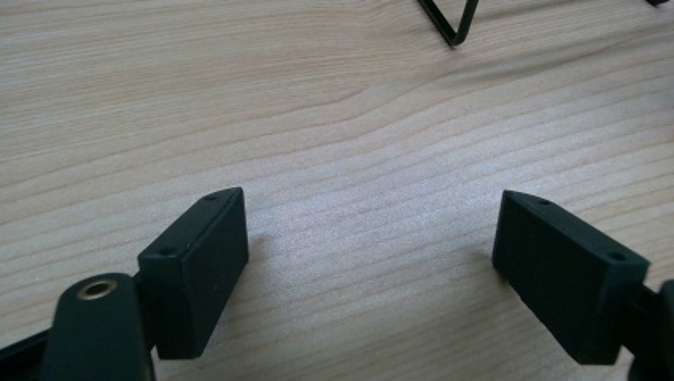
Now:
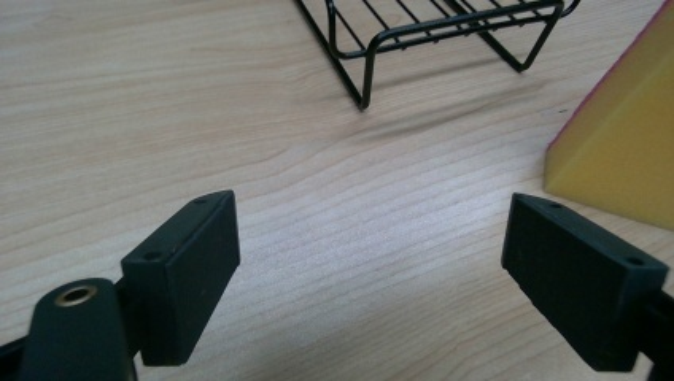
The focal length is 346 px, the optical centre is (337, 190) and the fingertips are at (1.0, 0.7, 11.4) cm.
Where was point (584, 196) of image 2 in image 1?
out of view
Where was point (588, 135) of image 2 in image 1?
out of view
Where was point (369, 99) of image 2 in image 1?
[466, 34]
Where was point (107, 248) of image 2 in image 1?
[149, 196]
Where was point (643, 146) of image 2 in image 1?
out of view
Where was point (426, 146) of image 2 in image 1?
[538, 93]
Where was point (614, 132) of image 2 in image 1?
out of view
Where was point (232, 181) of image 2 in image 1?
[297, 125]
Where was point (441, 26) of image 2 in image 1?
out of view
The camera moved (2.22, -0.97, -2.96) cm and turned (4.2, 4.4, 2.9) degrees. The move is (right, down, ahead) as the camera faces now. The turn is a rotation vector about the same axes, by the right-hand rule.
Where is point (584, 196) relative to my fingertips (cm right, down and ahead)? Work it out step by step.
Match in image 1: out of view, so can't triangulate
Estimated depth ≈ 15.4 cm
Right of the camera = (x − centre x) × depth ÷ focal length = (584 − 337) × 15.4 ÷ 346 = 11.0 cm
Down from the camera = (y − centre y) × depth ÷ focal length = (196 − 190) × 15.4 ÷ 346 = 0.3 cm
Offset = (right, down, depth) − fingertips = (11.0, 0.3, 15.4) − (1.0, 0.7, 11.4) = (10.0, -0.4, 4.0) cm
Is that point where the fingertips would close? no
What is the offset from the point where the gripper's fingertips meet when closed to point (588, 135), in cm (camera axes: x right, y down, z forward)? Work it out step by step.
Match in image 1: out of view, so can't triangulate
Estimated depth ≈ 13.5 cm
Right of the camera = (x − centre x) × depth ÷ focal length = (588 − 337) × 13.5 ÷ 346 = 9.8 cm
Down from the camera = (y − centre y) × depth ÷ focal length = (135 − 190) × 13.5 ÷ 346 = -2.1 cm
Offset = (right, down, depth) − fingertips = (9.8, -2.1, 13.5) − (1.0, 0.7, 11.4) = (8.8, -2.8, 2.1) cm
Is that point where the fingertips would close? no
